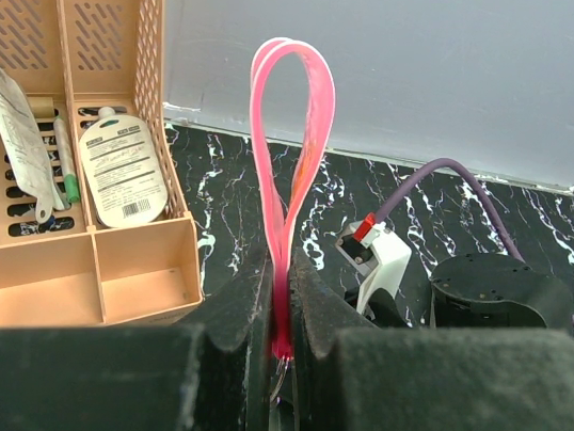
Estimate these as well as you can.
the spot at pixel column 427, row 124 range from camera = 63.5 cm
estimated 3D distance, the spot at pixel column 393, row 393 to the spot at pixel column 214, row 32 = 53.0 cm
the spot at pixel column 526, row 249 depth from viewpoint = 62.6 cm
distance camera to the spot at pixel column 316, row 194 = 56.2 cm
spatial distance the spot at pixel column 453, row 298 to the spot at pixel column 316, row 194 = 34.2 cm
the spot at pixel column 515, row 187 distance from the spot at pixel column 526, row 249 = 13.8 cm
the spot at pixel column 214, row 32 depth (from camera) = 49.7 cm
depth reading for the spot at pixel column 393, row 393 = 3.1 cm
